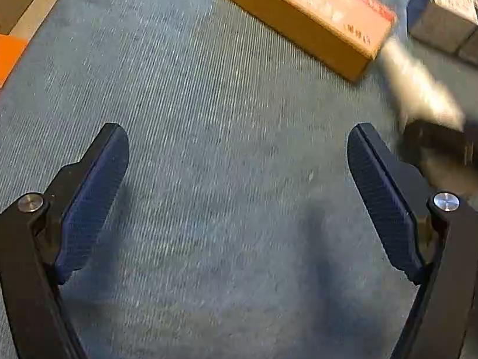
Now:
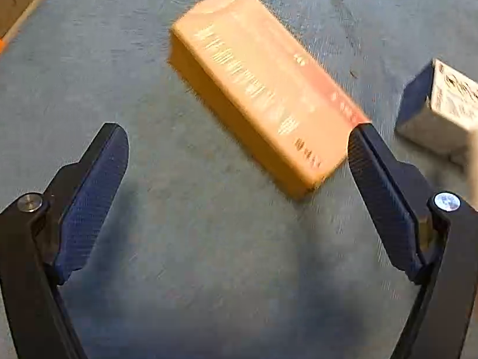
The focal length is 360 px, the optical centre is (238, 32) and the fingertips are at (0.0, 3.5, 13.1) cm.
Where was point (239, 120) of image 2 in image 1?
[296, 17]
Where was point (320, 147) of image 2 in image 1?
[365, 29]
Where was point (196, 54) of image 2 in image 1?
out of view
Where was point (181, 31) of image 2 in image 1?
out of view
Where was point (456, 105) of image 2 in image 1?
[452, 1]
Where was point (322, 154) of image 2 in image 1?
[369, 34]
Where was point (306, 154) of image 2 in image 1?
[358, 34]
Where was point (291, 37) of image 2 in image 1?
out of view
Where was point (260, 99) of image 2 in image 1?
out of view
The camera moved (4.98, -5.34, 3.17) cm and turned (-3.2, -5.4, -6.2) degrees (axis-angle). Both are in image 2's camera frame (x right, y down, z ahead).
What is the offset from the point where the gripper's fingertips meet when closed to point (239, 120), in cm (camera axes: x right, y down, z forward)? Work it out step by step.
In image 1: (296, 17)
Lens distortion: small
Without the rotation = (296, 17) rotated by (3.2, 5.4, 6.2) degrees = (334, 5)
Disparity in y = 5 - 120 = -115 px
Pixels from centre = 5 - 32 = -27 px
Depth = (focal length × move down - pixels from centre × move ahead) / disparity = (360 × (-5.34) - (-27) × 3.17) / (-115) = (-1922.4 - (-85.59)) / (-115) = -1836.81 / (-115) = 16.0 cm
Right of the camera = (x - centre x) × depth / focal length = (239 - 238) × 16.0 / 360 = 0.0 cm
Down from the camera = (y - centre y) × depth / focal length = (120 - 32) × 16.0 / 360 = 3.9 cm
Offset = (right, down, depth) - fingertips = (0.0, 3.9, 16.0) - (0.0, 3.5, 13.1) = (0.0, 0.4, 2.9) cm
Would closing now pinch that exact spot? no
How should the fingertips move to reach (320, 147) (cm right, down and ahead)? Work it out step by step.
In image 1: (365, 29)
Lens distortion: small
Without the rotation = (365, 29) rotated by (3.2, 5.4, 6.2) degrees = (405, 25)
Disparity in y = 25 - 147 = -122 px
Pixels from centre = 25 - 32 = -7 px
Depth = (focal length × move down - pixels from centre × move ahead) / disparity = (360 × (-5.34) - (-7) × 3.17) / (-122) = (-1922.4 - (-22.19)) / (-122) = -1900.21 / (-122) = 15.6 cm
Right of the camera ≈ 3.7 cm
Down from the camera ≈ 5.3 cm
Offset = (right, down, depth) - fingertips = (3.7, 5.3, 15.6) - (0.0, 3.5, 13.1) = (3.7, 1.8, 2.5) cm
Would closing now pinch that exact spot? no
